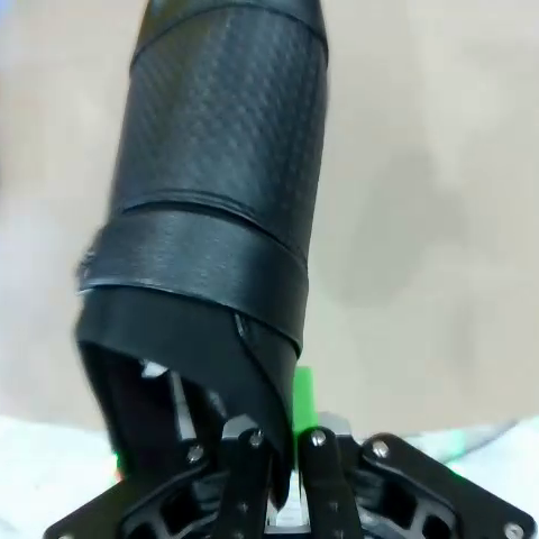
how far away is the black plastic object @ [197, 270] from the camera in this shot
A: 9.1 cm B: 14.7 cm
A: 9.1 cm
